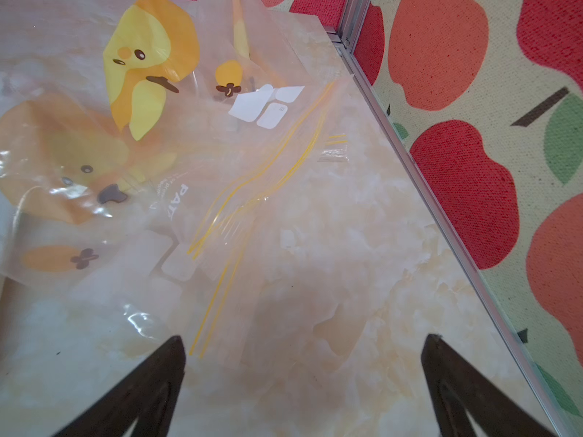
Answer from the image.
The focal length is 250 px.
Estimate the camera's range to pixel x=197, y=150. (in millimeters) 238 mm
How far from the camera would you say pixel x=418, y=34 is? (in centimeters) 34.2 cm
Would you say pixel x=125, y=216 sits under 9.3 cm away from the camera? no
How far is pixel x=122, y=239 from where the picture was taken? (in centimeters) 18.9 cm
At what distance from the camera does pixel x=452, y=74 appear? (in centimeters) 30.1 cm
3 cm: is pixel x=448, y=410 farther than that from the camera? yes
